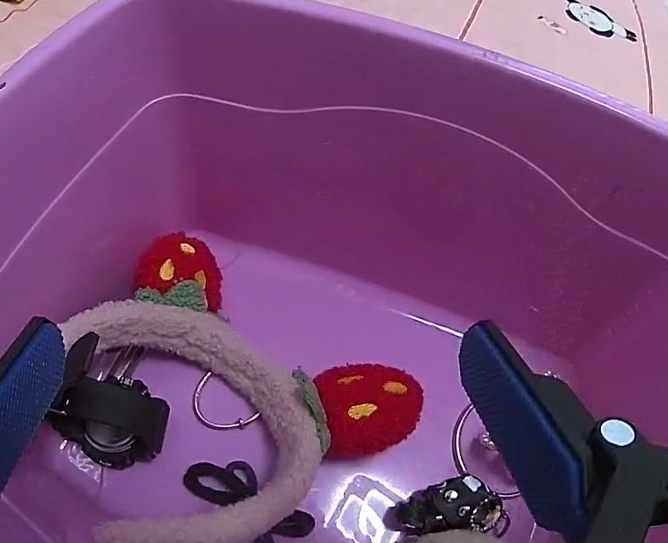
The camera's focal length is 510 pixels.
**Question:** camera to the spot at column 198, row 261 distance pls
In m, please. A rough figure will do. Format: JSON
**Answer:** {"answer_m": 0.31}

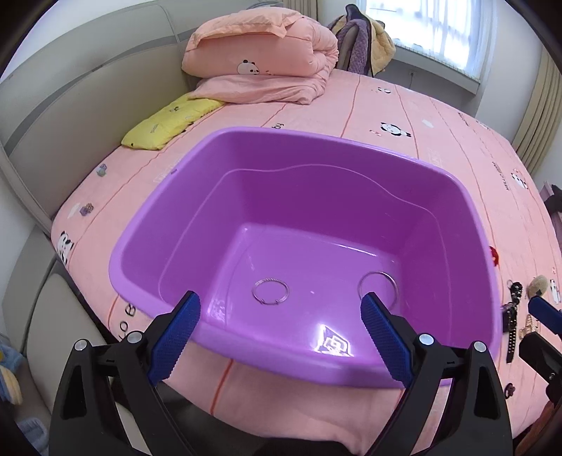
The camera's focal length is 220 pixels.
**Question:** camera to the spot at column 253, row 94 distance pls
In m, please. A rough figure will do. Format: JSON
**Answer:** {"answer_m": 0.73}

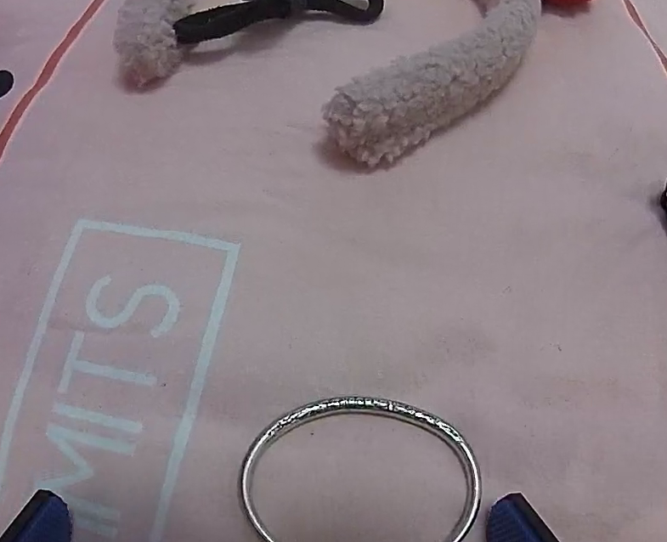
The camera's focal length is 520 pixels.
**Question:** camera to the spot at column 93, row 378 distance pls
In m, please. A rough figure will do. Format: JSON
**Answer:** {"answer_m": 0.11}

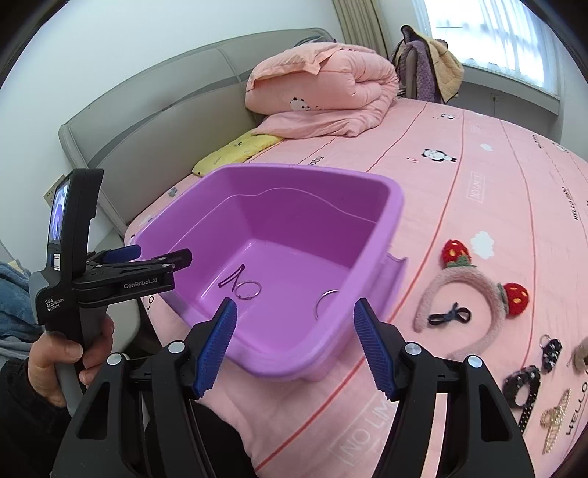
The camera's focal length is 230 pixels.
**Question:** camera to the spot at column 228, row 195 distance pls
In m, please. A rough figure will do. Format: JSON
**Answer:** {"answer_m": 0.44}

